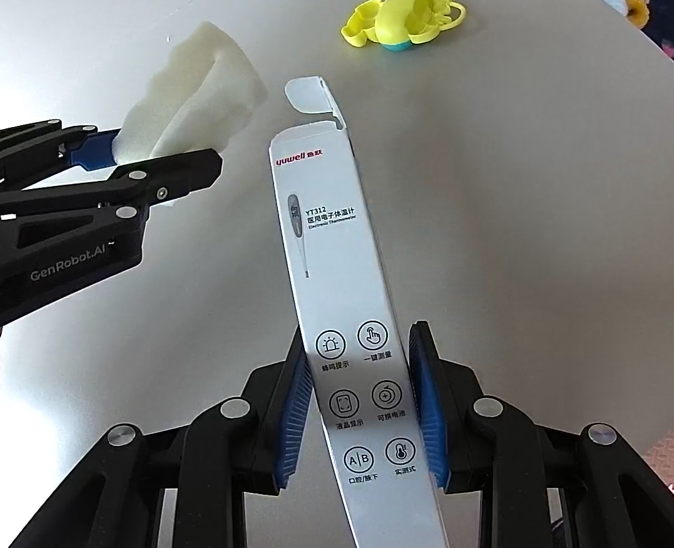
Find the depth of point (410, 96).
206 mm
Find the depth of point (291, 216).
113 mm
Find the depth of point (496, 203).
179 mm
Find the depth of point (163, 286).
216 mm
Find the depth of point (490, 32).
205 mm
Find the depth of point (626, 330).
147 mm
